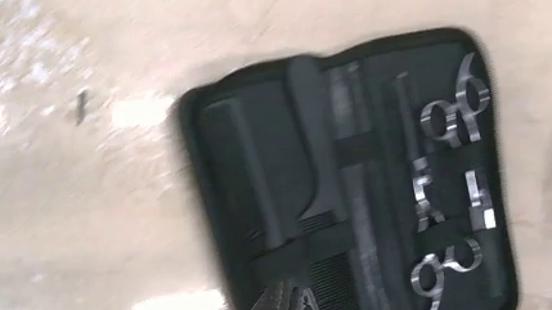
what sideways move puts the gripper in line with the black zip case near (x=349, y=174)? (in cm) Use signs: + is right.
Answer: +2.9
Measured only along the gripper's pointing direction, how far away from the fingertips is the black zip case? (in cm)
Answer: 15.0
